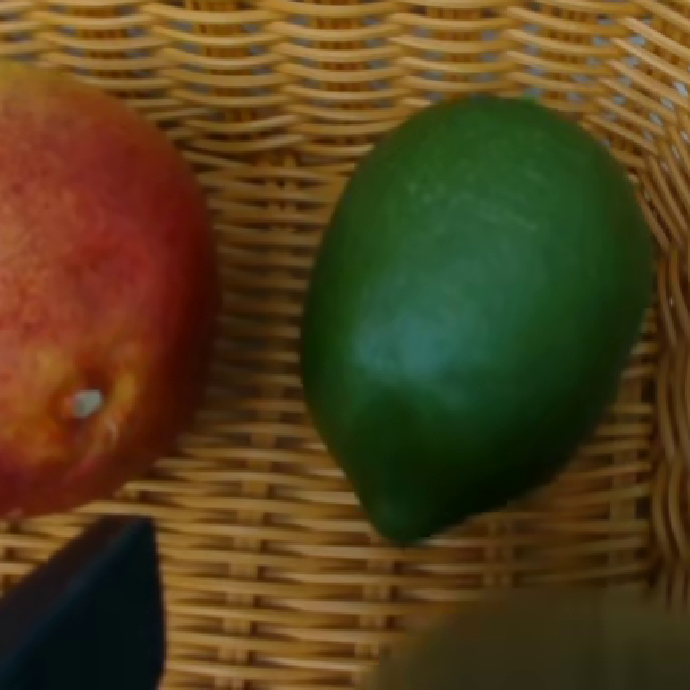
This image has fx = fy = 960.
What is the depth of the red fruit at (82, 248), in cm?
14.8
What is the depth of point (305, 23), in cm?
18.3
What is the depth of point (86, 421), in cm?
13.9
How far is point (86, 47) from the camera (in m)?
0.19
